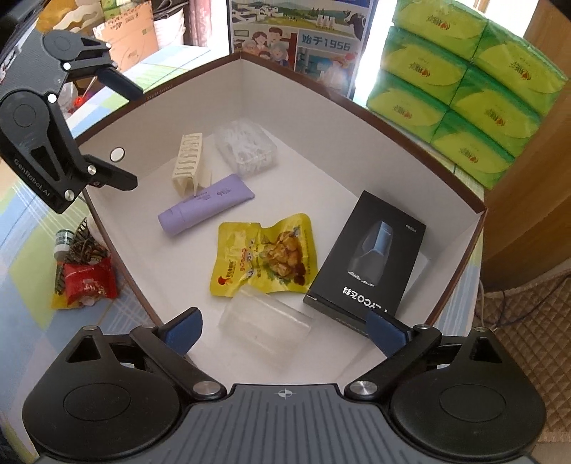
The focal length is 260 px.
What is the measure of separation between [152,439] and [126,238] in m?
0.30

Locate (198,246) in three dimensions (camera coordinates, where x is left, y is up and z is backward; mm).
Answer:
(95, 1, -284)

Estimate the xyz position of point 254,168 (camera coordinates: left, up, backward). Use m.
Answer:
(0.037, 0.098, -0.323)

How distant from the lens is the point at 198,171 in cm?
28.7

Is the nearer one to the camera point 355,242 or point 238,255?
point 355,242

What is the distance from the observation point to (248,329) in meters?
0.25

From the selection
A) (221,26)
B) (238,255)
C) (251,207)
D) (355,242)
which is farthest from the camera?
(221,26)

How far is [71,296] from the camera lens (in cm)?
22.4

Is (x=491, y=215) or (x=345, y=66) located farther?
(x=491, y=215)

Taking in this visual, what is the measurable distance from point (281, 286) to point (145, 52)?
4.633 ft

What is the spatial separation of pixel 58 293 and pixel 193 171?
0.749 ft

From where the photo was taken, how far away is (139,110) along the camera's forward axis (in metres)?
0.24

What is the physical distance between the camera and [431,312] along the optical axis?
15.5 cm

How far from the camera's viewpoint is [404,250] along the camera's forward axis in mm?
243

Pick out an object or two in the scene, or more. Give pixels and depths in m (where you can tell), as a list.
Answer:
- small bottle [64,241]: 0.251 m
- red snack packet [89,282]: 0.235 m
- purple tube [205,207]: 0.286 m
- clear plastic cup [266,327]
- black boxed shaver [371,257]: 0.238 m
- yellow snack pouch [266,255]: 0.264 m

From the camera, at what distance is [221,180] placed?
1.040 ft

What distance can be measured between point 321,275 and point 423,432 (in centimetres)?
19.2

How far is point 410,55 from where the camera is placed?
0.29 meters
